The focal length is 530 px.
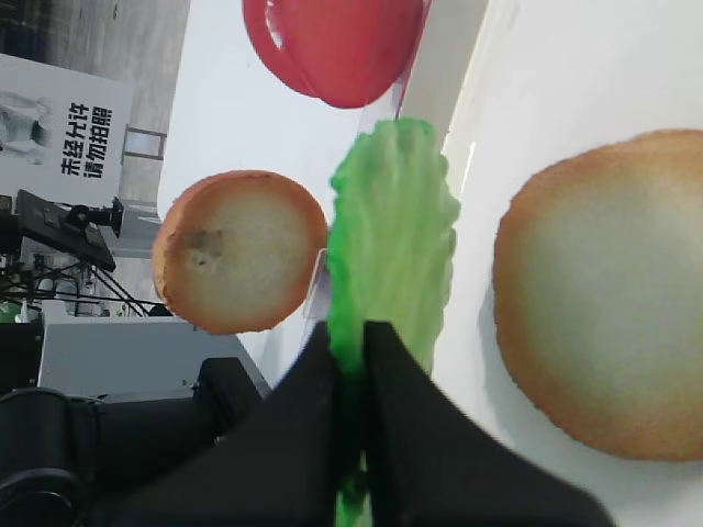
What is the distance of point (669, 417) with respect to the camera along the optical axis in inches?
5.71

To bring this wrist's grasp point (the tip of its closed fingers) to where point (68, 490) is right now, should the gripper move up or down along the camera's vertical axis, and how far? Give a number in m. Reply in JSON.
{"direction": "down", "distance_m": 0.122}

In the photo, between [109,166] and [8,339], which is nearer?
[8,339]

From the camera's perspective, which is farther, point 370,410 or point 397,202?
point 397,202

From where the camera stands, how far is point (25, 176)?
2.732 m

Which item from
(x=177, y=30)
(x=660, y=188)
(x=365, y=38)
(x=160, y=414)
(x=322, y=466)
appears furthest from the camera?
(x=177, y=30)

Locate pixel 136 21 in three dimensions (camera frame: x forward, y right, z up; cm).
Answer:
(525.8, -211.9, 218.9)

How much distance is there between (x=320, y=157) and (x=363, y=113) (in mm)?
52

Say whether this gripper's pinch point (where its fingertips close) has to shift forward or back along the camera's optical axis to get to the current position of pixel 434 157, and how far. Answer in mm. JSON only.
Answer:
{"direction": "forward", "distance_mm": 19}

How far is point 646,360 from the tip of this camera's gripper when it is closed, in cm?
8.7

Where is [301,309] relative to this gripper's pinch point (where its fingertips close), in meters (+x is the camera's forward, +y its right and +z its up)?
(0.240, -0.036, -0.009)

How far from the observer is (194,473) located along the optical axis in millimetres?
63

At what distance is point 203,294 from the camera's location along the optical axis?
0.932 feet

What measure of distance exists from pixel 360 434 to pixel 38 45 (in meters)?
8.015

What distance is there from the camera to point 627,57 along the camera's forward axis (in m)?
0.178

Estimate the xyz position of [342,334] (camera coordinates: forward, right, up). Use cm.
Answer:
(10.5, -0.2, -1.7)

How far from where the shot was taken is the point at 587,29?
0.626ft

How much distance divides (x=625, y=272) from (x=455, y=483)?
0.393ft

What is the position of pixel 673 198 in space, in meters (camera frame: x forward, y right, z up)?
(0.148, 0.087, 0.013)

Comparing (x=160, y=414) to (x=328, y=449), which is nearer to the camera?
(x=328, y=449)

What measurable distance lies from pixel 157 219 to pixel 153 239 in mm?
54

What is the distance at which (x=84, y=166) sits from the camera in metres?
2.858

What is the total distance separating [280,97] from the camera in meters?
0.411

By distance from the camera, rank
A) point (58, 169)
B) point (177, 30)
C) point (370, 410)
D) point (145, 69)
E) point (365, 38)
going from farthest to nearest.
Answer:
point (145, 69)
point (177, 30)
point (58, 169)
point (365, 38)
point (370, 410)

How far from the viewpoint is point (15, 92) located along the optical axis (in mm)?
2650

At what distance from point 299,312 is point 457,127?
17.6cm

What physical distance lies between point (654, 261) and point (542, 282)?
0.036 m
